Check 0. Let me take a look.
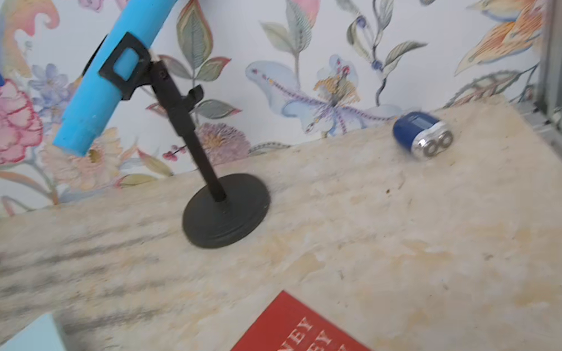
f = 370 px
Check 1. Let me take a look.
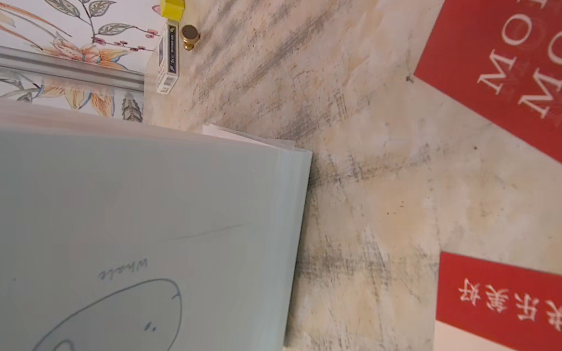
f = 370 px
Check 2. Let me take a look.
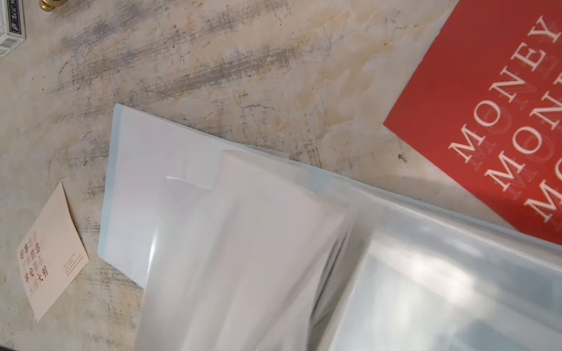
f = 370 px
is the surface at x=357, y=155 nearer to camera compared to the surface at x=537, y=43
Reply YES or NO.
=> NO
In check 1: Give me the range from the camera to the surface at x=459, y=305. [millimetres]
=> 163 mm
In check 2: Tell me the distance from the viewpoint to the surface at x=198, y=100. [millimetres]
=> 309 mm
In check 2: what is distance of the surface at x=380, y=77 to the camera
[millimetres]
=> 216 mm
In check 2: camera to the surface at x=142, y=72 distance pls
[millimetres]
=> 351 mm
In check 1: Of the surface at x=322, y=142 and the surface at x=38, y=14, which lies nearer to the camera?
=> The surface at x=322, y=142
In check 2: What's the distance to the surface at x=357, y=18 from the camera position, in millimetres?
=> 223 mm
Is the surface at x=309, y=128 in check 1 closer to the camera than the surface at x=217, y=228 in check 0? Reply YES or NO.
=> YES
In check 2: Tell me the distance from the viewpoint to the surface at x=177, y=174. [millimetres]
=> 324 mm
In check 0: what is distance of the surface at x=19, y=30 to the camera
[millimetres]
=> 480 mm
